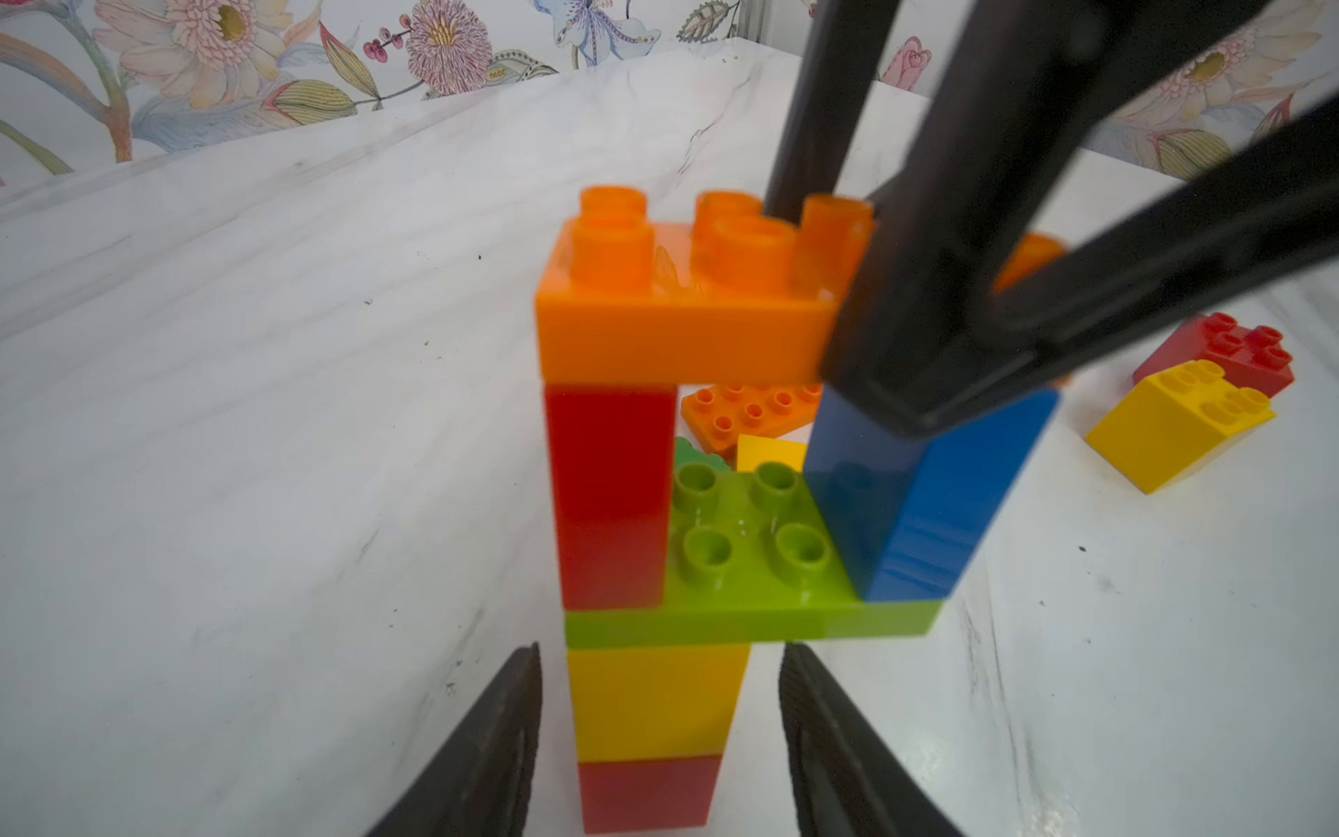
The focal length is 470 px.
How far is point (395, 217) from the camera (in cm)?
32.4
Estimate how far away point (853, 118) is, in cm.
6.7
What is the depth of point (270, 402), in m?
0.214
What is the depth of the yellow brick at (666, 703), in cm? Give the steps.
Actual size ≈ 2.9 cm
Edge pixels: (573, 706), (736, 701)
Apparent size = √((736 - 573)² + (706 - 701)²) = 163 px
Distance from the camera = focal length × actual size / apparent size = 470 × 2.9 / 163 = 8.4 cm
